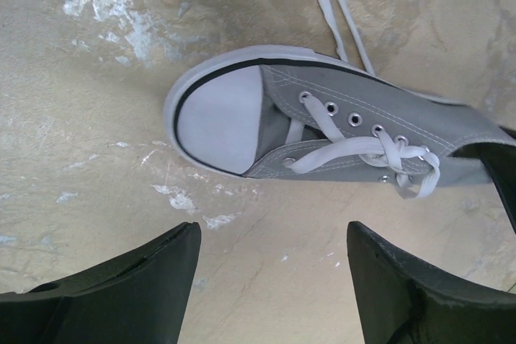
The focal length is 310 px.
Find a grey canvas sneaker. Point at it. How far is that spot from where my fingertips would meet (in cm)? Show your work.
Where the fingertips would meet: pixel (272, 228), depth ≈ 14.8 cm
Grey canvas sneaker: pixel (278, 113), depth ≈ 18.7 cm
Ahead = object depth - fingertip depth = 18.7 - 14.8 = 3.9 cm
Right of the fingertips ≈ 0.2 cm
Down from the fingertips ≈ -6.2 cm
Distance = sqrt(ahead^2 + right^2 + down^2) = sqrt(3.9^2 + 0.2^2 + (-6.2)^2) = 7.3 cm
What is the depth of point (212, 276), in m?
0.285
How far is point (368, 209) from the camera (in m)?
0.324
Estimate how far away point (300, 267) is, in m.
0.326
